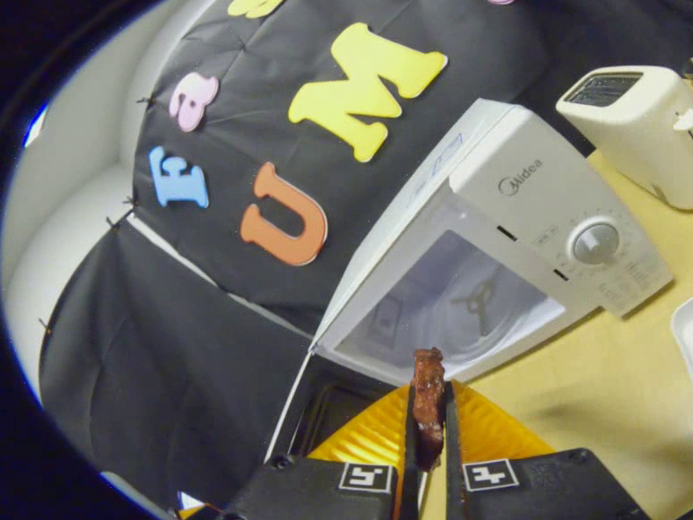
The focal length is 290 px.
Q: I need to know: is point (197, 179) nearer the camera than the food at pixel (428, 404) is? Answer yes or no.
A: no
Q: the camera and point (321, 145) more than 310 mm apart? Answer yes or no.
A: yes
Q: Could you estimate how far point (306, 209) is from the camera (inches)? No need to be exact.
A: It's about 32 in away.
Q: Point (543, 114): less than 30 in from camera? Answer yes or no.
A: yes
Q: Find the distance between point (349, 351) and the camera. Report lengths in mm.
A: I'd estimate 380 mm.
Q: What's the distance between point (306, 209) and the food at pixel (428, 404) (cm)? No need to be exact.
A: Straight line: 77 cm.
